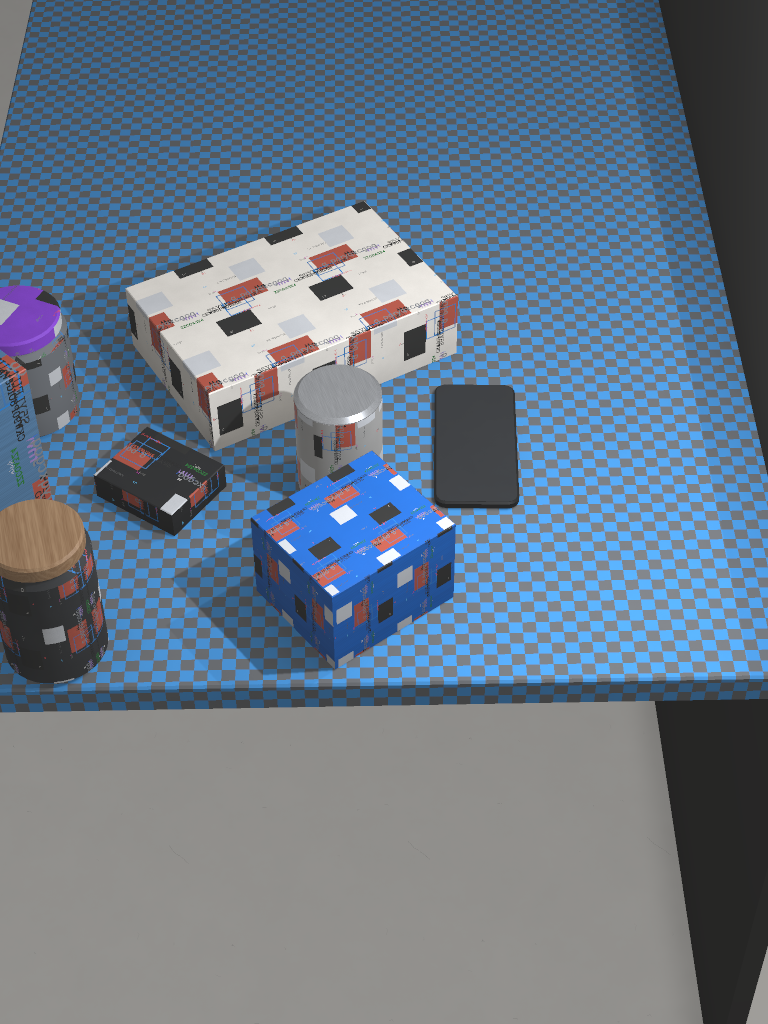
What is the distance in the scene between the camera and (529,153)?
6.323 ft

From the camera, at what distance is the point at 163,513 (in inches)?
60.35

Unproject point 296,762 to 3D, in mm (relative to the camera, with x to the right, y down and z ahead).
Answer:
(-106, 304, 2199)

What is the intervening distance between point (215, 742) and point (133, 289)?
73.8 cm

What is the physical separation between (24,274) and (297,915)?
78.3 centimetres

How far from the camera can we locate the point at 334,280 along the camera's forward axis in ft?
5.487

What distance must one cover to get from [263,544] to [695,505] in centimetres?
38.7

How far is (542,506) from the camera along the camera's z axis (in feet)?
5.144

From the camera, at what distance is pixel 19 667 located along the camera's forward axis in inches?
56.17

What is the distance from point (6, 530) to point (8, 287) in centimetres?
31.9

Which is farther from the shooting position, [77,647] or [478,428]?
[478,428]

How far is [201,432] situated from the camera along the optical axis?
163.1 centimetres

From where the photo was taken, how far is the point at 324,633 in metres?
1.427

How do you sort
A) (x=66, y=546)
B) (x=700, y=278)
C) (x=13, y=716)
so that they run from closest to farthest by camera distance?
1. (x=66, y=546)
2. (x=700, y=278)
3. (x=13, y=716)

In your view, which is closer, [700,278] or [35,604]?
[35,604]

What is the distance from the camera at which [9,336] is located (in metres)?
1.555

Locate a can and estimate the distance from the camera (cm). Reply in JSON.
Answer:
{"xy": [336, 420], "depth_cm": 148.7}

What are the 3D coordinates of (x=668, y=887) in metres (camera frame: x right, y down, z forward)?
(0.326, 0.430, 2.074)
